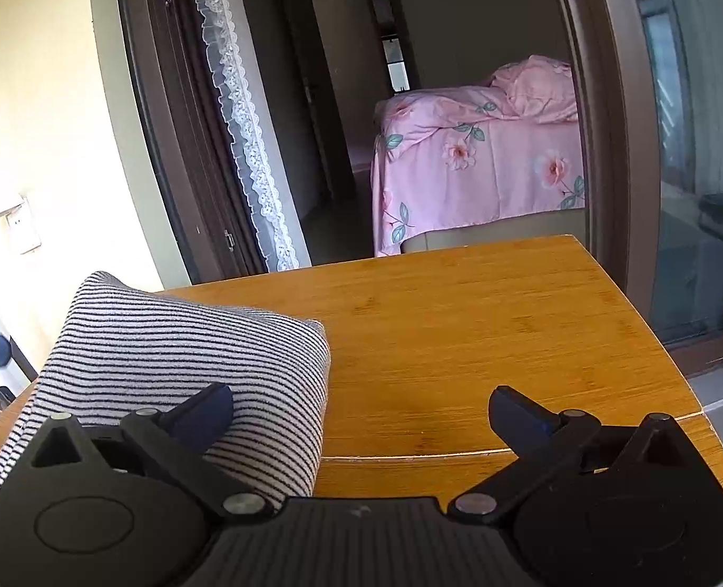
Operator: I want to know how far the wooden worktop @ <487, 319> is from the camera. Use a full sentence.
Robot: The wooden worktop @ <487, 319> is at a depth of 27.7 centimetres.
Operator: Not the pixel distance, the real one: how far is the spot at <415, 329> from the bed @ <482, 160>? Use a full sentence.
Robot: In the real scene, the spot at <415, 329> and the bed @ <482, 160> are separated by 99.7 centimetres, point to point.
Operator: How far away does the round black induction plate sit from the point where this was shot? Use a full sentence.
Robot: This photo doesn't show any round black induction plate.
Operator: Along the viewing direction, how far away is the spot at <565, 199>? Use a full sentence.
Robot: The camera's distance to the spot at <565, 199> comes out to 114.6 centimetres.
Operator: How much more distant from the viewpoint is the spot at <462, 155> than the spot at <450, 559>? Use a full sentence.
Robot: The spot at <462, 155> sits deeper in the scene than the spot at <450, 559>, by 107.7 centimetres.
